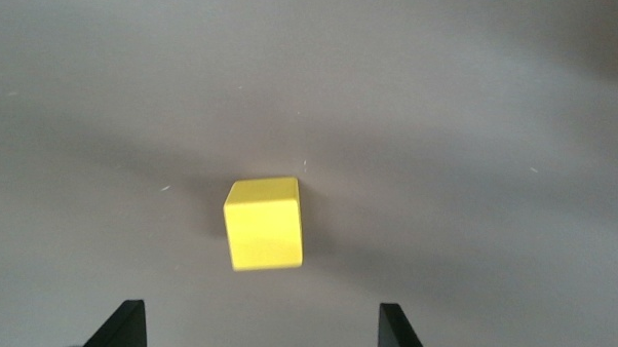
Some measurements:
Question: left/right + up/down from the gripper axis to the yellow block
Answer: Move 7 mm left and 10 mm up to align with the yellow block.

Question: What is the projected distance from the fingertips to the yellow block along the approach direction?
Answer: 104 mm in the pointing direction.

